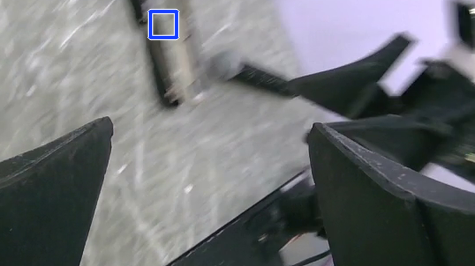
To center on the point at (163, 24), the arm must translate left.
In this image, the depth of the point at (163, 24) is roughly fifty-seven centimetres.
